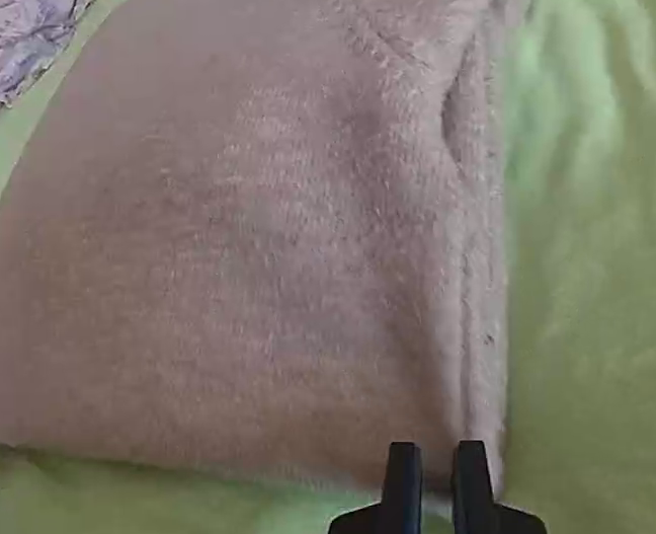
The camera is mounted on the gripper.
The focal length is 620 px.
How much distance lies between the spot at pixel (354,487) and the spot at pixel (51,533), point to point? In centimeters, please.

approximately 13.0cm

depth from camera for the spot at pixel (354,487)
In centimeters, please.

approximately 13.5cm

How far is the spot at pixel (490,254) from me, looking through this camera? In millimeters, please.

approximately 157mm

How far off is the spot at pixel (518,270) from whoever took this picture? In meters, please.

approximately 0.167m

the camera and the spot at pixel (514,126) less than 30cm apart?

yes

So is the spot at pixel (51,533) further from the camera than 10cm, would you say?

yes

